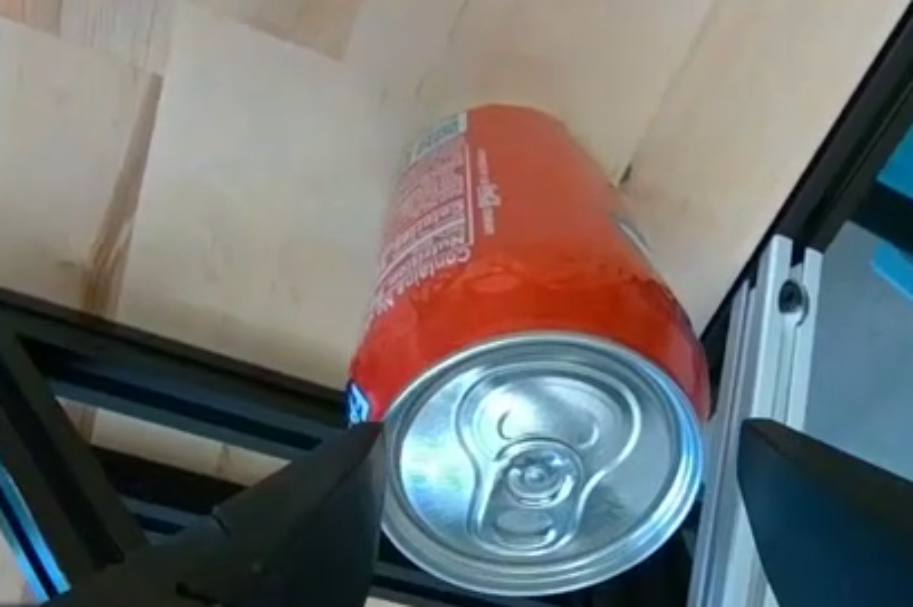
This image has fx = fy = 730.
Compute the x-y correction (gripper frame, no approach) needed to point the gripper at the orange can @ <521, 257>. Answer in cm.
left: 0.7 / up: 2.7

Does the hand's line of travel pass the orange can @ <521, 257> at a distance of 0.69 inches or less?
No.

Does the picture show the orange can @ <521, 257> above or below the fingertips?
Above.

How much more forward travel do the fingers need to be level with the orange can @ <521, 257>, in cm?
1.5

